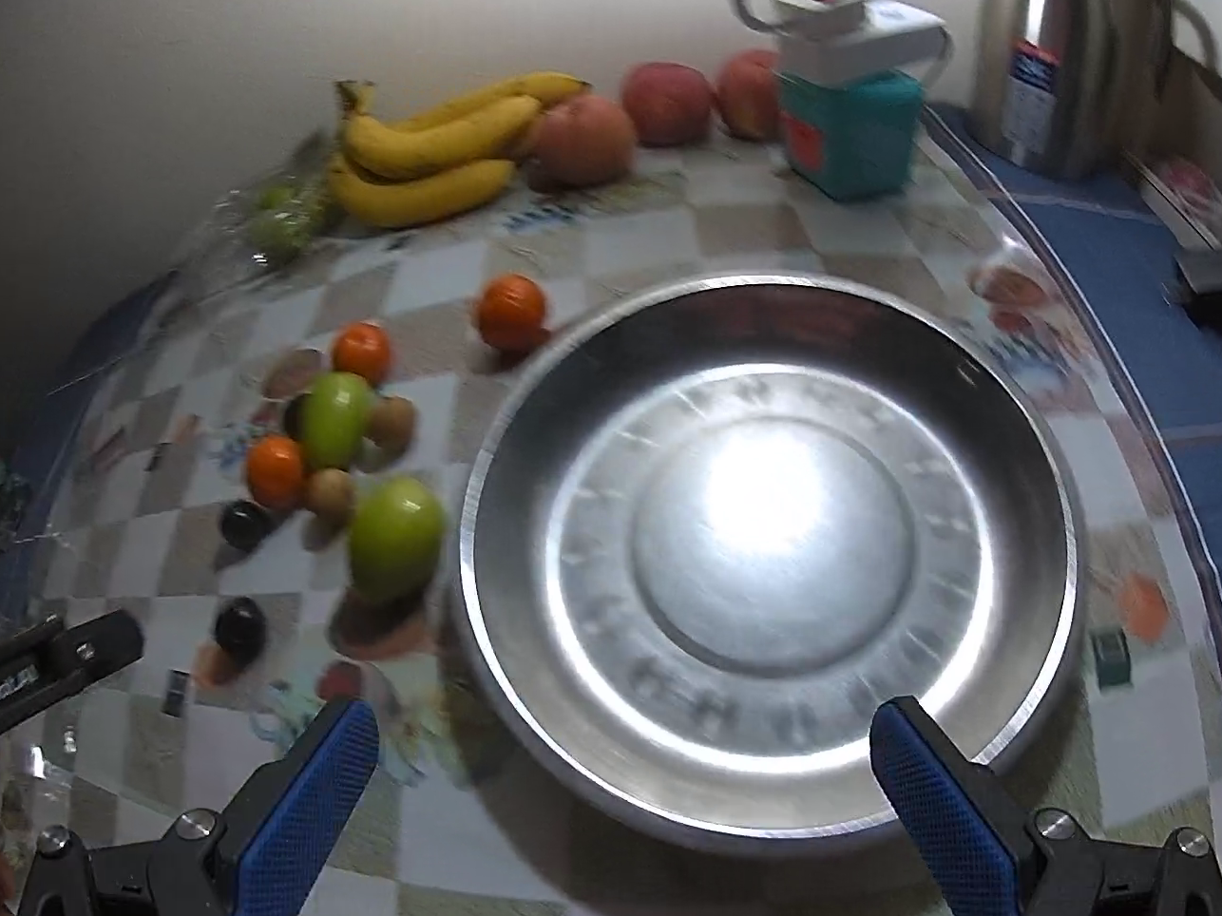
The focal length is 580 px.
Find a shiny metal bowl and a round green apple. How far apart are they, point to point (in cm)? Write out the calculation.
Shiny metal bowl: pixel (756, 508), depth ≈ 22.9 cm
Round green apple: pixel (397, 521), depth ≈ 21.7 cm
Difference in the image plane ≈ 14.2 cm
Depth difference = 22.9 - 21.7 = 1.2 cm
Total distance = sqrt(difference in the image plane^2 + depth difference^2) = sqrt(14.2^2 + 1.2^2) = 14.3 cm
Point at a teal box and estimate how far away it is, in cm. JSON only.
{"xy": [851, 135], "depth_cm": 27.3}
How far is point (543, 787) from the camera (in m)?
0.192
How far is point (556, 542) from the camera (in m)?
0.234
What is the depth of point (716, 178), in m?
0.349
